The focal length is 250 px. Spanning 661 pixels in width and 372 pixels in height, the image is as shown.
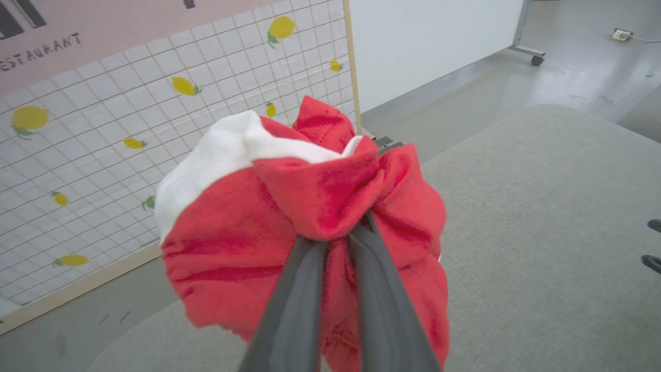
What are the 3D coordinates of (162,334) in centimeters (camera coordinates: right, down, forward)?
(-24.1, 23.0, 35.2)

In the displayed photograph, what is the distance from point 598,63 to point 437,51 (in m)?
0.89

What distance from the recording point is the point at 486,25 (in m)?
1.23

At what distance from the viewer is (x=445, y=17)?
1.08m

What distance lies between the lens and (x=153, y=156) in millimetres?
661

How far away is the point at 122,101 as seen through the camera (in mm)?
558

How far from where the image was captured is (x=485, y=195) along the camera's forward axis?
1.377ft

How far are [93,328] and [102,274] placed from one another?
160mm

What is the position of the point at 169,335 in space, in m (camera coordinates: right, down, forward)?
(-0.229, 0.228, 0.348)

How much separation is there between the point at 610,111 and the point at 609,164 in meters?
0.92

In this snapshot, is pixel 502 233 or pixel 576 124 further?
pixel 576 124

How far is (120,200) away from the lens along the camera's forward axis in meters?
0.68

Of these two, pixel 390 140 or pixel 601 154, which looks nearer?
pixel 601 154

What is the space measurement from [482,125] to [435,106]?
0.811 ft

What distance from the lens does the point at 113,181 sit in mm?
646

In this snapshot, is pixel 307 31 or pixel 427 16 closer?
pixel 307 31

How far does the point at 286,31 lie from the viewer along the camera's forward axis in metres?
0.65
